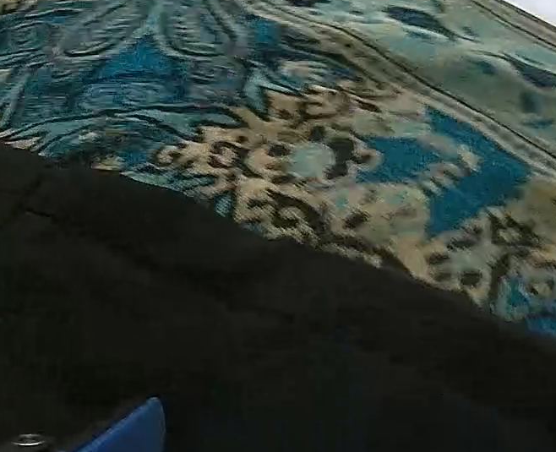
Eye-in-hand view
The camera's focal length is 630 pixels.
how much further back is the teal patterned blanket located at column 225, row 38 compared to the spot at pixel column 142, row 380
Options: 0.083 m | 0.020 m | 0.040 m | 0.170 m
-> 0.083 m
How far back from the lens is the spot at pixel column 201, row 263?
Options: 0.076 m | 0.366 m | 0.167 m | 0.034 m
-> 0.167 m
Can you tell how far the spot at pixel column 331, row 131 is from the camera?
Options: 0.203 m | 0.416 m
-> 0.203 m
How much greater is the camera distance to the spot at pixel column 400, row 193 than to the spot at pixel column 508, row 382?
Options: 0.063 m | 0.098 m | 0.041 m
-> 0.041 m
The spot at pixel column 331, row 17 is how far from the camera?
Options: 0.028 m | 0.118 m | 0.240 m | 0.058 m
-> 0.240 m
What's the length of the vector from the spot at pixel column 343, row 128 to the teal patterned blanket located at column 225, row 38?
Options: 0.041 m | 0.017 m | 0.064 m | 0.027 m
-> 0.064 m
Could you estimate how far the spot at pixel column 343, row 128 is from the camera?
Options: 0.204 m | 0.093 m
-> 0.204 m
